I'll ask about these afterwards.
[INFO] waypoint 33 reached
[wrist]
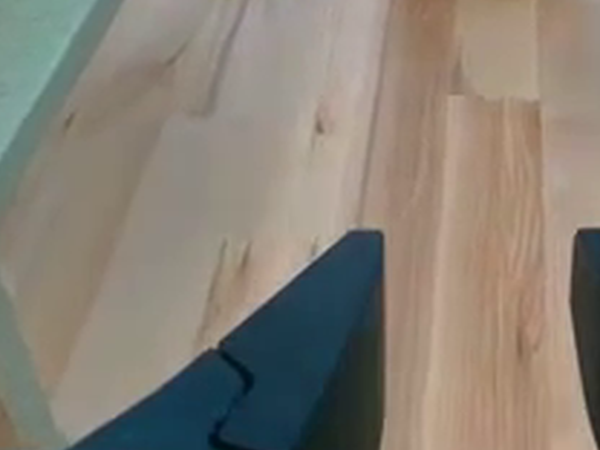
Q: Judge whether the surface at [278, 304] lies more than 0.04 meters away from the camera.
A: yes
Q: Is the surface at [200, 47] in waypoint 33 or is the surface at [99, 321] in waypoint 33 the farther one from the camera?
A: That's the surface at [200, 47] in waypoint 33.
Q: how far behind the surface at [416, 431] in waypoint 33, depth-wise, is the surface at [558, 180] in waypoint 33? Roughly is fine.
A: 0.07 meters, approximately.
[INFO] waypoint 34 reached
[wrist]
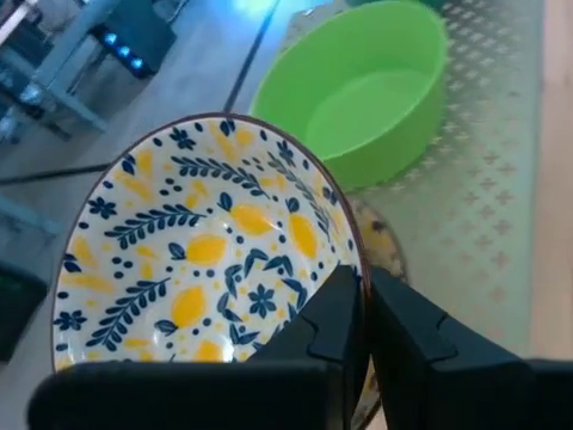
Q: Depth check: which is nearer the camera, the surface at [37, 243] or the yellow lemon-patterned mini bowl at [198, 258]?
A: Pretty sure it's the yellow lemon-patterned mini bowl at [198, 258].
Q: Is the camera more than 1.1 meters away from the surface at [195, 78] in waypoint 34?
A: yes
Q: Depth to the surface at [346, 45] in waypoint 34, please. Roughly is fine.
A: Roughly 0.23 meters.
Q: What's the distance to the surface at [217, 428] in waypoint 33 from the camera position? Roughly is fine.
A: The depth is 0.06 meters.
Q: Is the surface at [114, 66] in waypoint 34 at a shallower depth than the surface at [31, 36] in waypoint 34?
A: no
